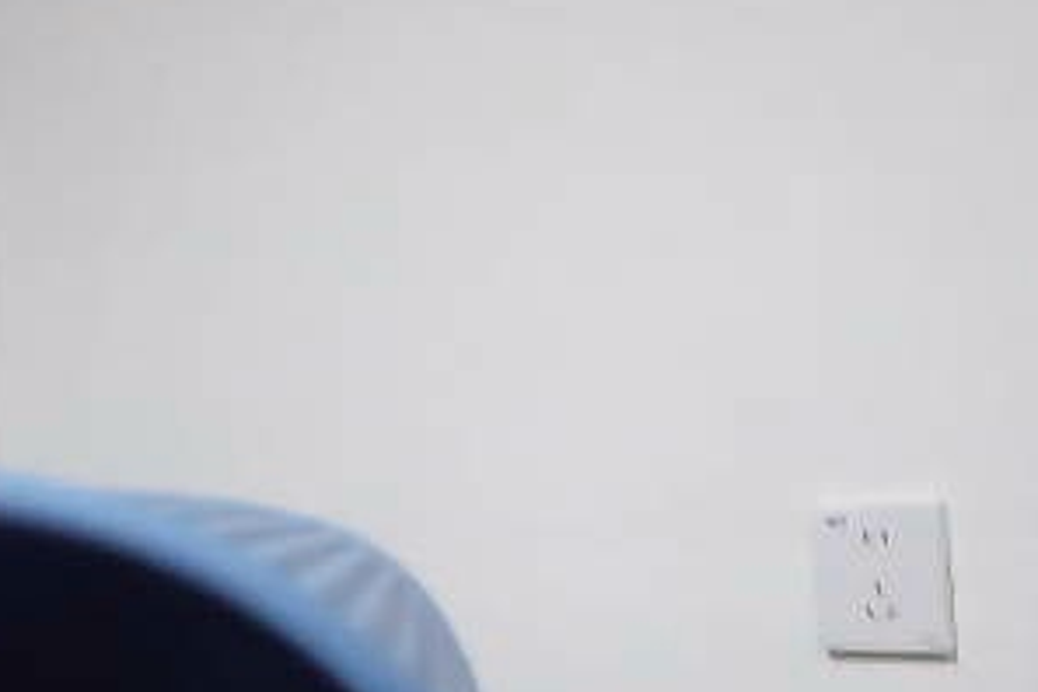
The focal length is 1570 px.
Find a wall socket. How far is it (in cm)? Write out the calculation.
Position in the image: (878, 546)
Opposite edges: (885, 498), (885, 655)
Span in the image = 655 - 498 = 157 px
Real span ≈ 9.2 cm
Distance = focal length × real span / span in the image = 1570 × 9.2 / 157 = 92.0 cm
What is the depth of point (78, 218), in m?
1.319
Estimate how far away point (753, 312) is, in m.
0.965
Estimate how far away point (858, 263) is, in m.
0.922
